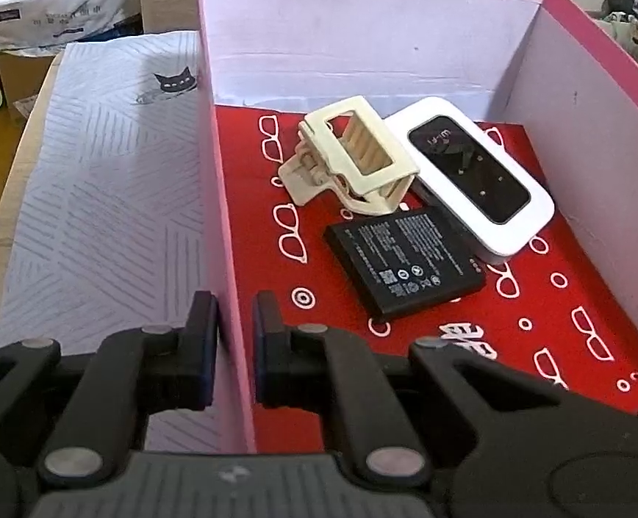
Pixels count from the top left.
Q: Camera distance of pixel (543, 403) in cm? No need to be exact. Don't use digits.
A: eight centimetres
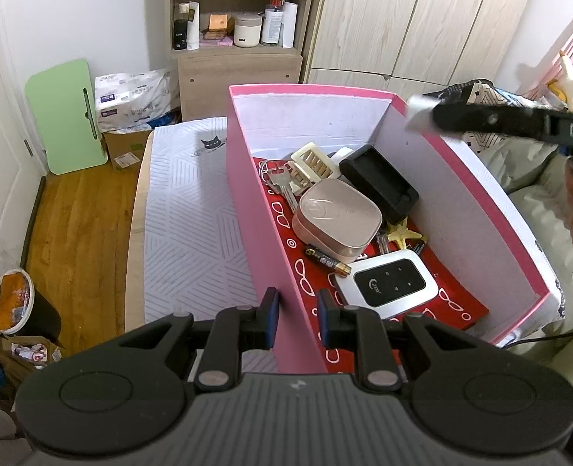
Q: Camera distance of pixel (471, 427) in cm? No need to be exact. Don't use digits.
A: four centimetres
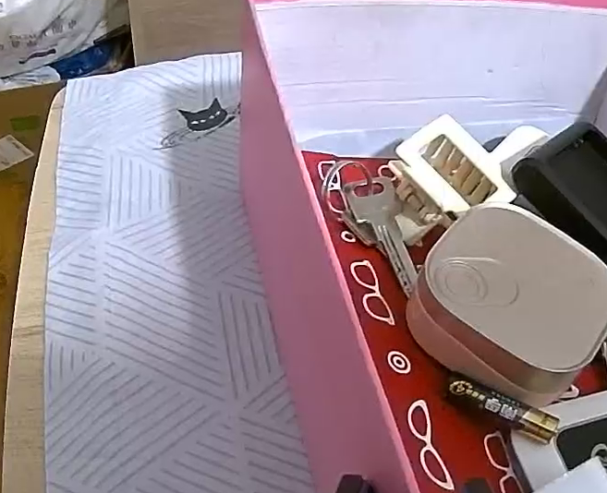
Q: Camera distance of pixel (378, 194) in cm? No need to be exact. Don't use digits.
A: thirty-one centimetres
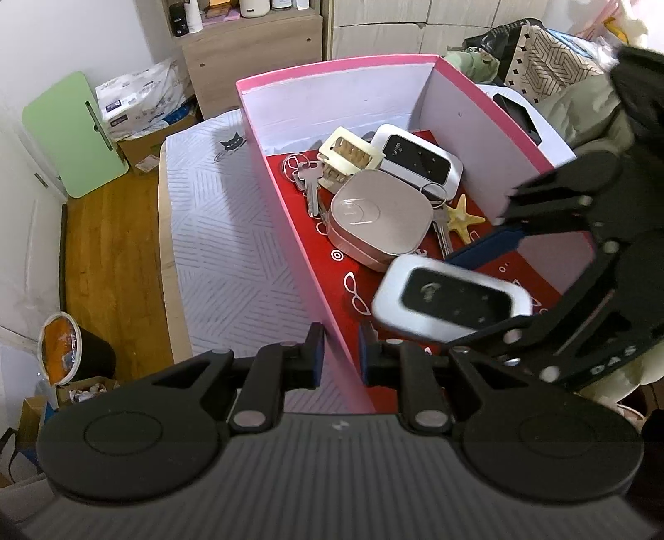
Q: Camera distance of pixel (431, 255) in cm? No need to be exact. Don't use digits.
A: twenty-seven centimetres
